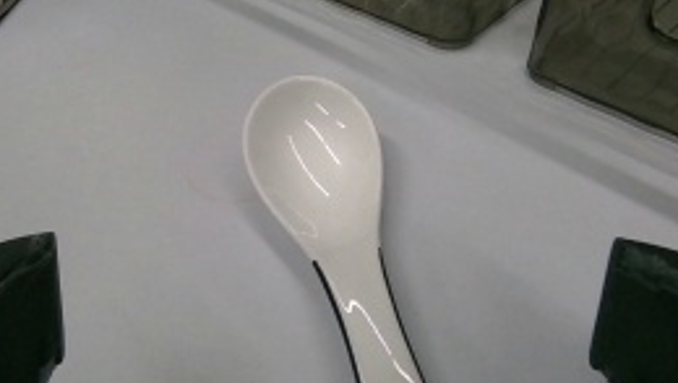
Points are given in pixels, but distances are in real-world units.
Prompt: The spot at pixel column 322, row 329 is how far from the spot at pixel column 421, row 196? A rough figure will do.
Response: 55 millimeters

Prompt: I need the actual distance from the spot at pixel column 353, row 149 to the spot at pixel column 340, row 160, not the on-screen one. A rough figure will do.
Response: 5 millimeters

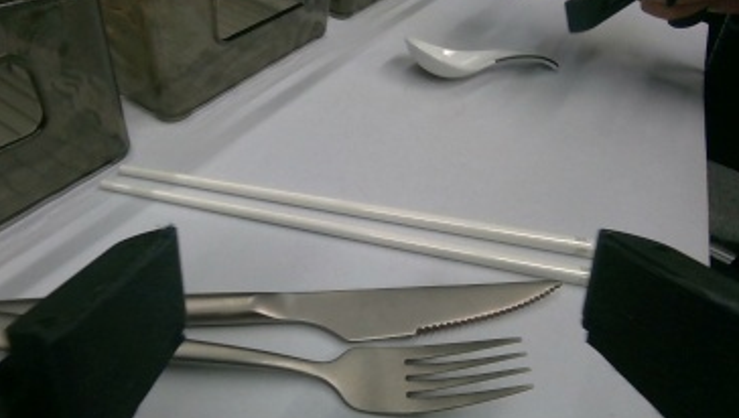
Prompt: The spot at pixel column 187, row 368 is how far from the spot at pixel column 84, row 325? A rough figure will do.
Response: 95 millimeters

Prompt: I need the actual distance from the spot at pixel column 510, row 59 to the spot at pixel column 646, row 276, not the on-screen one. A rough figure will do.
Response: 297 millimeters

